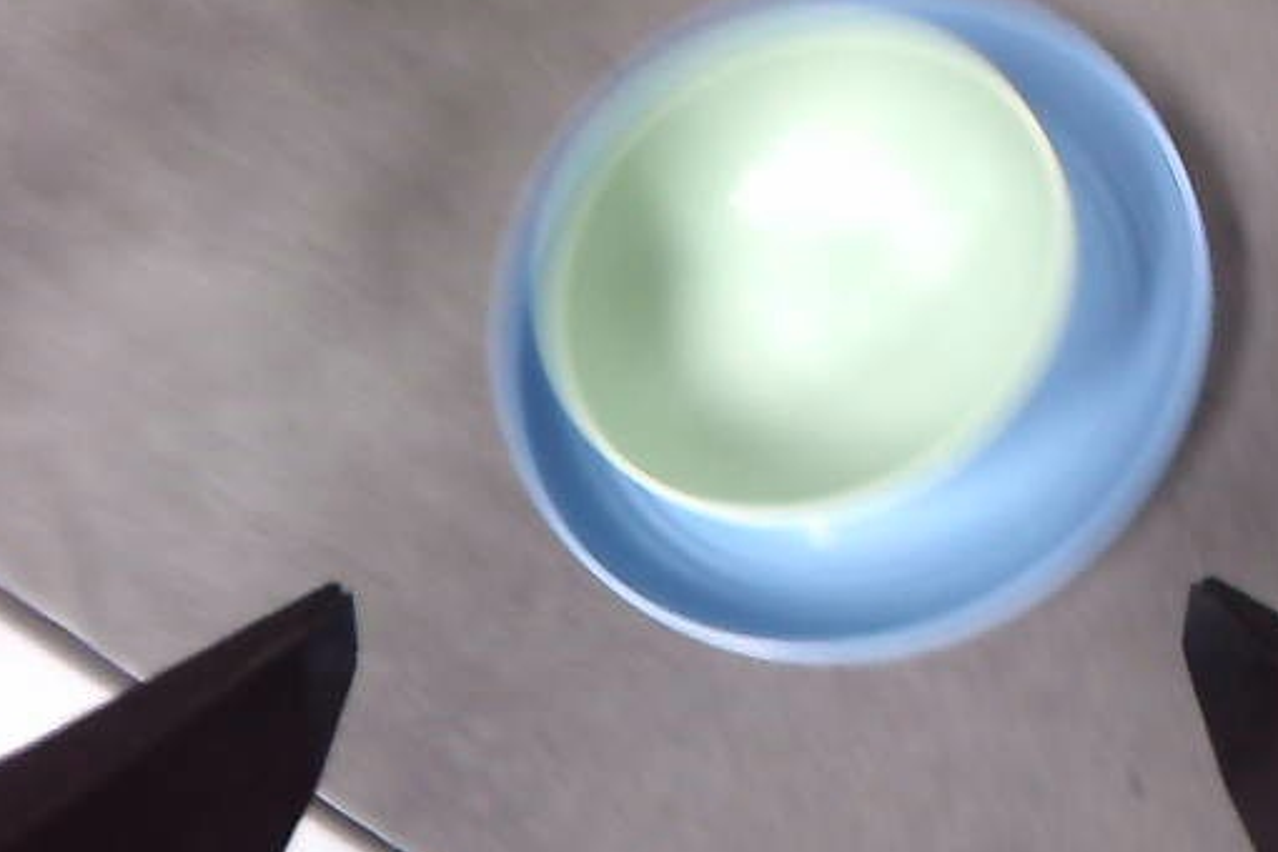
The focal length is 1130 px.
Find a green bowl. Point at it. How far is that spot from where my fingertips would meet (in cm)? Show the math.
Where the fingertips would meet: pixel (778, 618), depth ≈ 12.3 cm
Green bowl: pixel (808, 256), depth ≈ 34.3 cm
Ahead = object depth - fingertip depth = 34.3 - 12.3 = 22.0 cm
Right of the fingertips ≈ 1.1 cm
Down from the fingertips ≈ -5.7 cm
Total distance = √(ahead² + right² + down²) = √(22.0² + 1.1² + (-5.7)²) = 22.8 cm
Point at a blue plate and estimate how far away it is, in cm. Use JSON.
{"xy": [903, 577], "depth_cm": 30.9}
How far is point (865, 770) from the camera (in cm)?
30.1
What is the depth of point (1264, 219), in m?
0.314
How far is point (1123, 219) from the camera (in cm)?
31.5
